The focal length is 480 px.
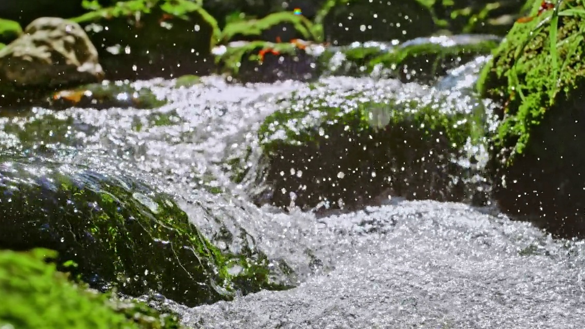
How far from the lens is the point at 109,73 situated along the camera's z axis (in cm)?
724

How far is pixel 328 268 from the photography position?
8.92 ft

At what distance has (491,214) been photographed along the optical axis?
3.40m

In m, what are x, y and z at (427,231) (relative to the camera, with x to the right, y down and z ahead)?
(0.86, 0.43, 3.10)

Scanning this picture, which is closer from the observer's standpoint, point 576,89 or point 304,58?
point 576,89

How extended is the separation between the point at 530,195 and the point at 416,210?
761 mm

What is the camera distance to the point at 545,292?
7.41ft

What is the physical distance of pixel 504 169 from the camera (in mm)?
3537

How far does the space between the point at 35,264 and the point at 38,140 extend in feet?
13.2

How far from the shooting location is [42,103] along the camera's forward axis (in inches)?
223

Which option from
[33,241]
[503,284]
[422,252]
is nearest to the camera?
[33,241]

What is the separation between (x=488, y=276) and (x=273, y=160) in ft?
6.42

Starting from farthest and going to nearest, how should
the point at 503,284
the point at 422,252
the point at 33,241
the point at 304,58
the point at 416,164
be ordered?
the point at 304,58 > the point at 416,164 > the point at 422,252 > the point at 503,284 > the point at 33,241

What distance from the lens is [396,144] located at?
391 cm

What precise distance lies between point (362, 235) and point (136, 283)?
1595mm

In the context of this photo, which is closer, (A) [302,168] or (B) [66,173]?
(B) [66,173]

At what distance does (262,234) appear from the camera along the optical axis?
293 cm

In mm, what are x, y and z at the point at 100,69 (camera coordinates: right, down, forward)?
(-2758, -1361, 6935)

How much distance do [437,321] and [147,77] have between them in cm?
646

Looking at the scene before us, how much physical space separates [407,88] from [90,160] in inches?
114

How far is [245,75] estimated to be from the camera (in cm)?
688

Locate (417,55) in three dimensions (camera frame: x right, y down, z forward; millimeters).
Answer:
(1572, -1373, 6091)

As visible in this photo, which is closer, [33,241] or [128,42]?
[33,241]
